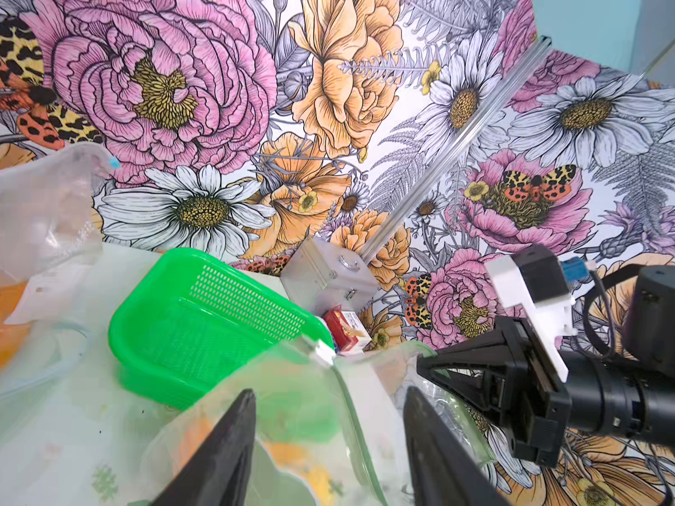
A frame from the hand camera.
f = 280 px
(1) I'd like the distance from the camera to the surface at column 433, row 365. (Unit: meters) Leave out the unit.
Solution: 0.285
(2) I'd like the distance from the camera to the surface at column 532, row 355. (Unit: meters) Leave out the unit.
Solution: 0.250
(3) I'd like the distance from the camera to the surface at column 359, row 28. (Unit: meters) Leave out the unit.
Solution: 0.529
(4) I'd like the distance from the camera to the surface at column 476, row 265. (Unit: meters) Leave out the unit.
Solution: 0.812
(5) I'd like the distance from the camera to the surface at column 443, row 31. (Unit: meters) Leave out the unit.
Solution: 0.620
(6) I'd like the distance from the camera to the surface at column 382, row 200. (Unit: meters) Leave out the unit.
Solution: 0.898
